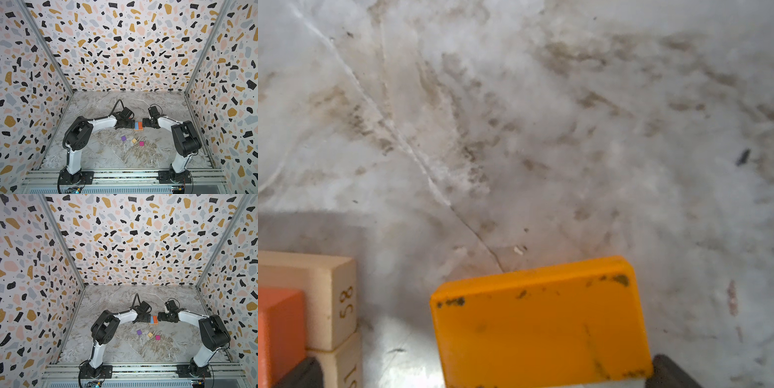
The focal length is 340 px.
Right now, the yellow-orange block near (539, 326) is 2.1cm from the gripper tips.
